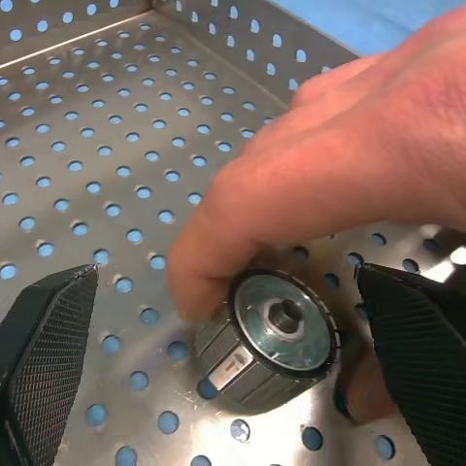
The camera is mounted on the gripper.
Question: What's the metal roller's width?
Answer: About 3.3cm

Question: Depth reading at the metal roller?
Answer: About 10.7cm

